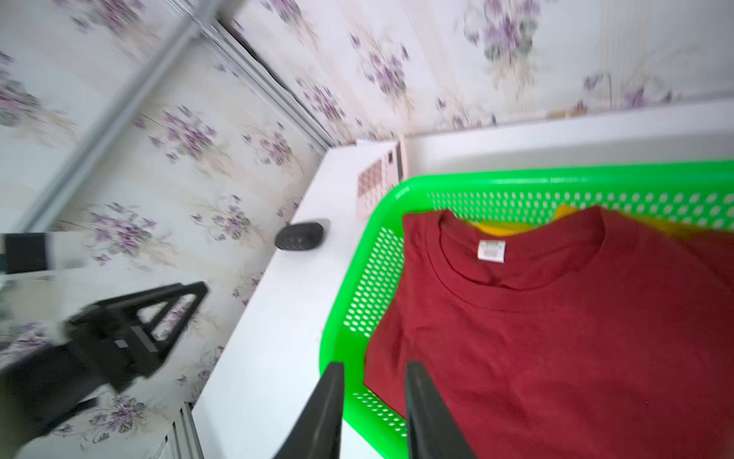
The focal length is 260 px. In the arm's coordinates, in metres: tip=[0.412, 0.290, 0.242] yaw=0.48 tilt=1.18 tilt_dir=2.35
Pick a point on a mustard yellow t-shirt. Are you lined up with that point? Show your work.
Mustard yellow t-shirt: pixel (497, 227)
Where the gripper would land if lowered vertically: (497, 403)
Error right in the image ~ 0.038 m
Error up in the image ~ 0.160 m
Image right, in the arm's axes = (cos(yaw), sin(yaw)) = (cos(0.48), sin(0.48)) = (0.887, 0.462)
Image up, in the arm's axes = (-sin(yaw), cos(yaw)) = (-0.462, 0.887)
Move = error right * image right + error up * image up = 0.038 * (0.887, 0.462) + 0.160 * (-0.462, 0.887) = (-0.040, 0.159) m
Target = tip + move = (0.412, 0.290) + (-0.040, 0.159) = (0.372, 0.449) m
Length of the move = sqrt((-0.040)**2 + 0.159**2) = 0.164 m
Lined up (within 0.02 m)? 0.164 >= 0.02, so no
